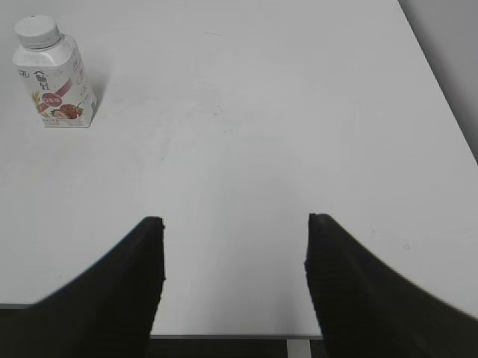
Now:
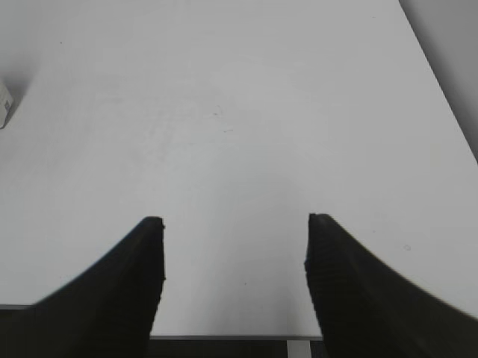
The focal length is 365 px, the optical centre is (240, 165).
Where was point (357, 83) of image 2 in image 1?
[357, 84]
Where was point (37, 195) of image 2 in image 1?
[39, 194]
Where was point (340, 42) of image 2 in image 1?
[340, 43]
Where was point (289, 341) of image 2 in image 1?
[289, 341]
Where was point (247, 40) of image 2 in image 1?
[248, 41]
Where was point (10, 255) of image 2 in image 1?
[12, 254]
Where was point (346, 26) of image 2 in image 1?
[346, 27]
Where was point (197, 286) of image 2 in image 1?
[198, 286]
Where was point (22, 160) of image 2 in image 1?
[24, 160]
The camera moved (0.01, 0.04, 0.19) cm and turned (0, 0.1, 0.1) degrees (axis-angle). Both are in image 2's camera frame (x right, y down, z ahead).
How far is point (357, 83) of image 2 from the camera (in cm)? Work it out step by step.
In image 1: (357, 84)
Lens distortion: small
Without the rotation = (357, 84) rotated by (0, -0.1, -0.1) degrees = (356, 84)
Disparity in x = 356 - 357 = -1 px, too small to triangulate
Depth by eye: about 52.6 cm
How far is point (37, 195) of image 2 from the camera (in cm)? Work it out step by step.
In image 1: (39, 194)
Lens distortion: small
Without the rotation = (39, 194) rotated by (0, -0.1, -0.1) degrees = (38, 194)
Disparity in x = 38 - 37 = 1 px, too small to triangulate
Depth by eye: about 39.4 cm
